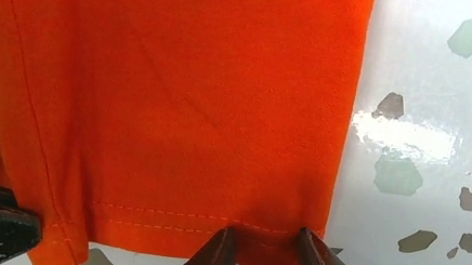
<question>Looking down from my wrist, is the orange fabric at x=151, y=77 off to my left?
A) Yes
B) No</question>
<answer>A) Yes</answer>
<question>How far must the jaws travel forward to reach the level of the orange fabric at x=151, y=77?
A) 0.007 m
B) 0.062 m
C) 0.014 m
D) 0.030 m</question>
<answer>D) 0.030 m</answer>
